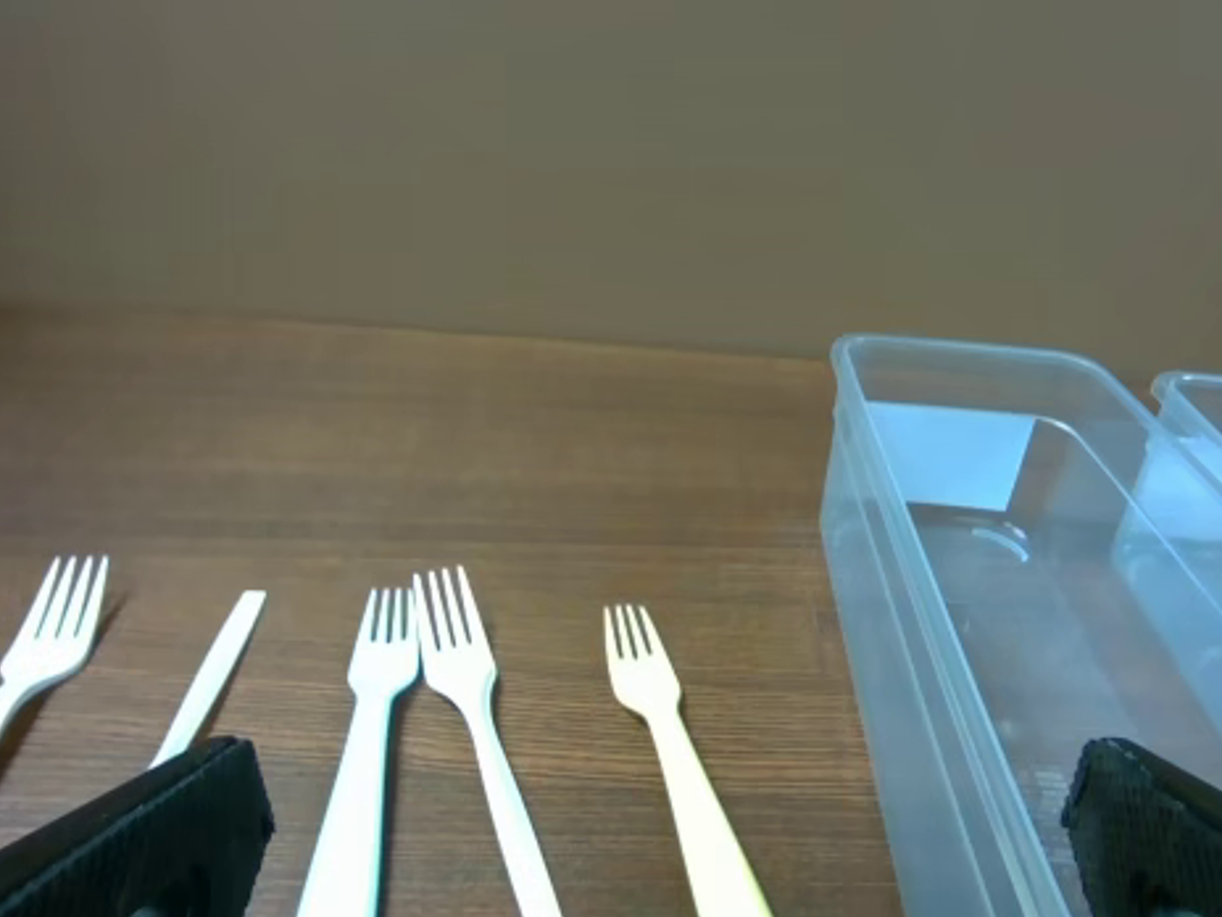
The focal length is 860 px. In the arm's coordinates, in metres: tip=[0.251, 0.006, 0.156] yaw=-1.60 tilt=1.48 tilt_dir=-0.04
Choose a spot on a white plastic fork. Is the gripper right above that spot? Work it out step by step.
White plastic fork: pixel (46, 660)
Spot straight below the gripper: below the picture
Offset right in the picture ~ -0.224 m
Offset up in the picture ~ 0.174 m
Picture right, in the arm's axes = (cos(yaw), sin(yaw)) = (cos(-1.60), sin(-1.60)) = (-0.029, -1.000)
Picture up, in the arm's axes = (-sin(yaw), cos(yaw)) = (1.000, -0.029)
Move = offset right * picture right + offset up * picture up = -0.224 * (-0.029, -1.000) + 0.174 * (1.000, -0.029) = (0.180, 0.219) m
New position = tip + move = (0.251, 0.006) + (0.180, 0.219) = (0.431, 0.225) m
Length of the move = sqrt(0.180**2 + 0.219**2) = 0.283 m
Lined up (within 0.02 m)? 0.283 >= 0.02, so no
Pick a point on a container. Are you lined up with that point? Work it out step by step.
Container: pixel (1081, 604)
Spot straight below the gripper: below the picture
Offset right in the picture ~ 0.209 m
Offset up in the picture ~ 0.249 m
Picture right, in the arm's axes = (cos(yaw), sin(yaw)) = (cos(-1.60), sin(-1.60)) = (-0.029, -1.000)
Picture up, in the arm's axes = (-sin(yaw), cos(yaw)) = (1.000, -0.029)
Move = offset right * picture right + offset up * picture up = 0.209 * (-0.029, -1.000) + 0.249 * (1.000, -0.029) = (0.243, -0.216) m
New position = tip + move = (0.251, 0.006) + (0.243, -0.216) = (0.494, -0.210) m
Length of the move = sqrt(0.243**2 + (-0.216)**2) = 0.325 m
Lined up (within 0.02 m)? 0.325 >= 0.02, so no
